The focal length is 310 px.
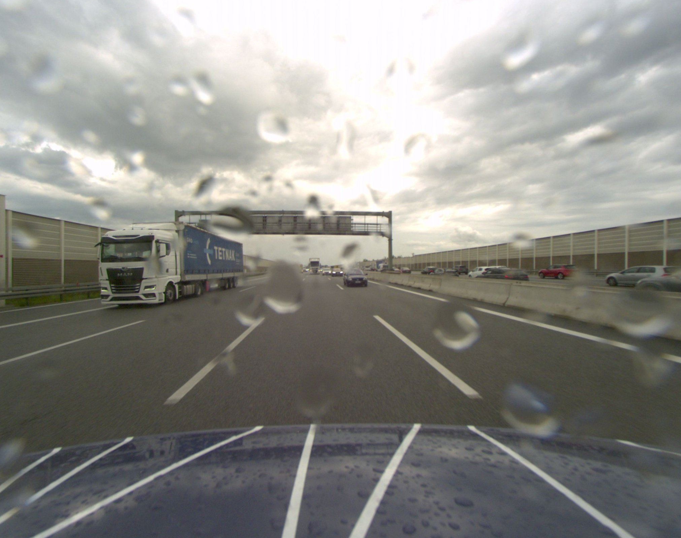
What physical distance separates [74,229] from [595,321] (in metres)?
31.8

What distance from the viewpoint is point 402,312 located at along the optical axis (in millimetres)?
11245

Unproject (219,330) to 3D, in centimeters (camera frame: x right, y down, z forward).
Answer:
(-340, 169, 822)

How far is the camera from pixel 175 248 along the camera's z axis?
14.4m

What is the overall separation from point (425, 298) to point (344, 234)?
912 inches

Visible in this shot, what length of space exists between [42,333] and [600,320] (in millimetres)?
14615

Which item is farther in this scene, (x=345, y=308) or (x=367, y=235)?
(x=367, y=235)

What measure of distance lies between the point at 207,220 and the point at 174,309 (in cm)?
2669

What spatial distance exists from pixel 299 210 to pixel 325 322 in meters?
30.1

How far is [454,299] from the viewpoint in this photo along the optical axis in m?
15.3

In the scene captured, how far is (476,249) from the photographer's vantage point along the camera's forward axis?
247 ft

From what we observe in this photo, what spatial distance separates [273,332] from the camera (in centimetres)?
790

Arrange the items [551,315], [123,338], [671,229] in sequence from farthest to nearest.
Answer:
[671,229] → [551,315] → [123,338]

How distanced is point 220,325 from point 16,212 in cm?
2039

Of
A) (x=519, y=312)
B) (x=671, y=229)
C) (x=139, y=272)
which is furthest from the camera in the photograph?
(x=671, y=229)

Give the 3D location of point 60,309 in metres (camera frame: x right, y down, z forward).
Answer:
(-12.98, 1.87, 13.02)

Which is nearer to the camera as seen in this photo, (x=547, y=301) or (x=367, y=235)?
(x=547, y=301)

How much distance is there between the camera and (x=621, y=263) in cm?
3831

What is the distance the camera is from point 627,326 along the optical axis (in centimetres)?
733

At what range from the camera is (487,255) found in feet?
231

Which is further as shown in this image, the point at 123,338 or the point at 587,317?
the point at 587,317

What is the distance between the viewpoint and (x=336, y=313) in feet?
36.7

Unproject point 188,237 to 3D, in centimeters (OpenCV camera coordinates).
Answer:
(-820, -166, 1577)
